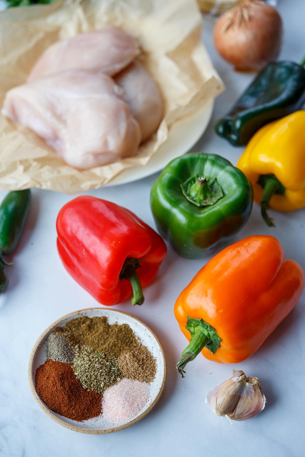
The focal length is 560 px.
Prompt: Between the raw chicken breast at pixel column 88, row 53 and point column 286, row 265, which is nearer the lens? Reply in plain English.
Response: Should be point column 286, row 265.

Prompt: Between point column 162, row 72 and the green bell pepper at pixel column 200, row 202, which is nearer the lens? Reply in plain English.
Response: Should be the green bell pepper at pixel column 200, row 202.

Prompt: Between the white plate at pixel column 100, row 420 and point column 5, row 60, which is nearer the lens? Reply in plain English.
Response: Should be the white plate at pixel column 100, row 420.

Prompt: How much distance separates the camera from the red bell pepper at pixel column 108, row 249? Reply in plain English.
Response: That's 45.7 cm.

